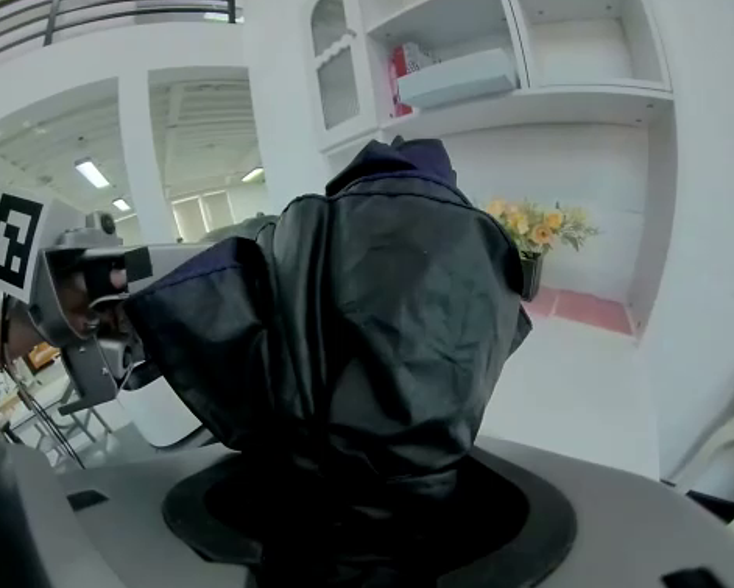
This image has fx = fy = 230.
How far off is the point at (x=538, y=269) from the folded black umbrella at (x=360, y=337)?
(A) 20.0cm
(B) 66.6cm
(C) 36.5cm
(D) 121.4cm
B
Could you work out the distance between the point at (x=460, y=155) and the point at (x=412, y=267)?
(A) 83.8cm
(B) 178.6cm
A
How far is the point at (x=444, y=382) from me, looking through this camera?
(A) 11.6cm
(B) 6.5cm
B
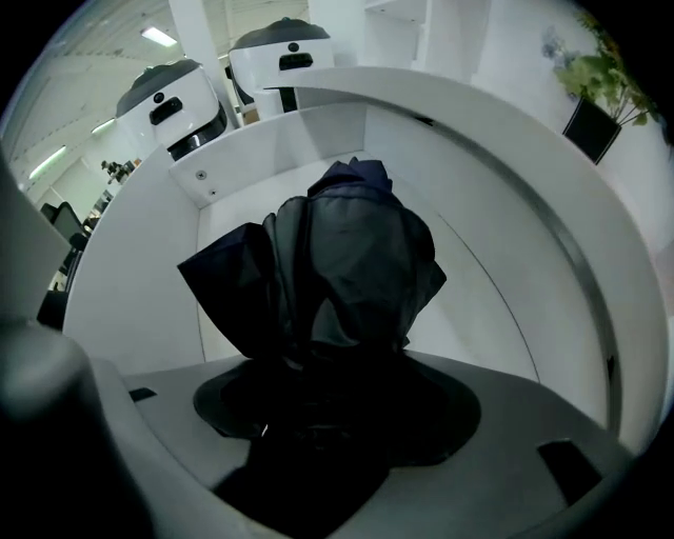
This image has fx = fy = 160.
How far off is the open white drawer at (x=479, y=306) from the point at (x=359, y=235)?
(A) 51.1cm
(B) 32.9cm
B
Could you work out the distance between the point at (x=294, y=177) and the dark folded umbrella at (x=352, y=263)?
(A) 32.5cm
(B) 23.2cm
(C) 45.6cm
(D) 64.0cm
C
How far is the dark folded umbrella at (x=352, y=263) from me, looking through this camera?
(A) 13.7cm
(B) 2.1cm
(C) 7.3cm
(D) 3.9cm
C
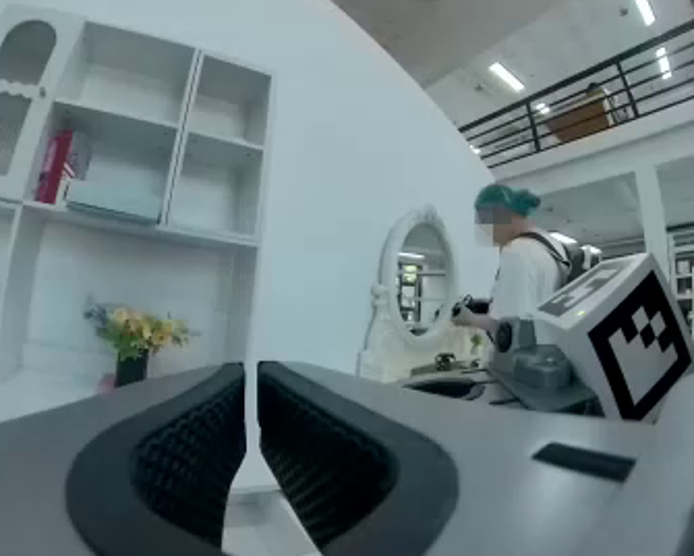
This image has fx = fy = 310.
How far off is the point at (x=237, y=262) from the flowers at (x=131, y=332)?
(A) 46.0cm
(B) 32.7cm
A
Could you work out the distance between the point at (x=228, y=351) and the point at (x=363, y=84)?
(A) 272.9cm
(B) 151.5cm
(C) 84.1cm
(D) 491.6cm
B
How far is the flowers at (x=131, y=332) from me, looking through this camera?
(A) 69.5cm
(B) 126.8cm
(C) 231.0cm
A
